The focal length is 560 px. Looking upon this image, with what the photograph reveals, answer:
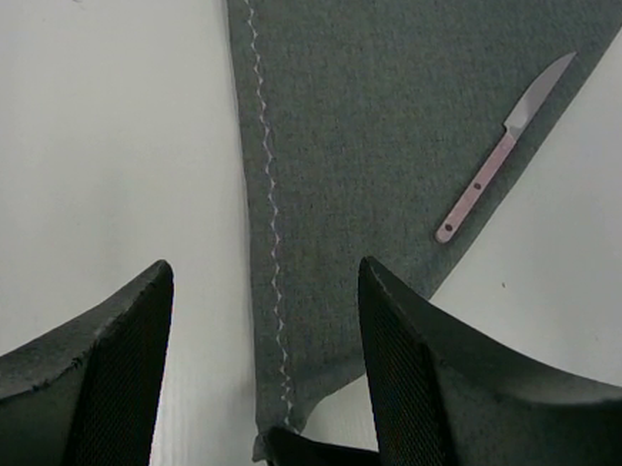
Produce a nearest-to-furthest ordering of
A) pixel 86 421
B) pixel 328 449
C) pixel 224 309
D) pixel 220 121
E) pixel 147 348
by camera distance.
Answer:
pixel 86 421 → pixel 147 348 → pixel 328 449 → pixel 224 309 → pixel 220 121

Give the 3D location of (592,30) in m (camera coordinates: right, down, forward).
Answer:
(0.267, -0.193, 0.537)

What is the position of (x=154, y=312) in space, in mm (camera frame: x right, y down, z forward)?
(-34, 17, 121)

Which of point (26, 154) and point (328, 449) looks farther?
point (26, 154)

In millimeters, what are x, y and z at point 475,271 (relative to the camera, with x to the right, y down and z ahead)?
(131, 30, 461)

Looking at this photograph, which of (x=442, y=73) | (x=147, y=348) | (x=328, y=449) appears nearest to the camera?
(x=147, y=348)

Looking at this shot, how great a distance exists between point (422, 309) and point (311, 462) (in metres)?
0.251

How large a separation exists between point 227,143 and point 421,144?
0.538 feet

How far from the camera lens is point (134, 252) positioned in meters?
0.419

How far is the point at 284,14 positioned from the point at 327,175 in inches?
6.13

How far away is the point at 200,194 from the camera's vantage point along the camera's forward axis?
438 millimetres

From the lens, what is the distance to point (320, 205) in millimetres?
452

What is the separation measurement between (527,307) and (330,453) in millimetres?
214

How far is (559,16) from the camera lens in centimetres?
53.6

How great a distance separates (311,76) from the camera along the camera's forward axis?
1.570 ft

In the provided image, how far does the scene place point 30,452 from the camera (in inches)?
2.41

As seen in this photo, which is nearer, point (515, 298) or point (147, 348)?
point (147, 348)

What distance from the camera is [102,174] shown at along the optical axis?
16.87 inches

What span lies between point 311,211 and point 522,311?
185 millimetres

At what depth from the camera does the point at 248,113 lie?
1.503 ft

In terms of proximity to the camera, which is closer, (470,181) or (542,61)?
(470,181)

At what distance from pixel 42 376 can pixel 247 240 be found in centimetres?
36.5

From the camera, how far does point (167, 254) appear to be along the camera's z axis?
1.389 ft
